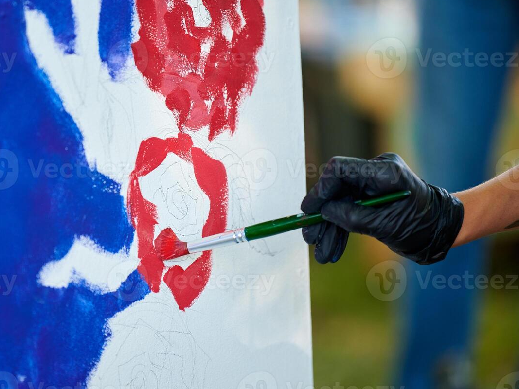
In the real world, how wide is the paintbrush at [253, 231]? Roughly is fine.
Answer:
1 cm
I'm about to grab the metal ferrule at [217, 241]. How wide is it? Roughly is fine.
Answer:
1 cm
What's the biggest dimension of the metal ferrule at [217, 241]? Roughly is fine.
Answer:
5 cm
Judging true size rather than image size, which is larger, the paintbrush at [253, 231] or the green brush handle at [310, 219]?
Answer:
the paintbrush
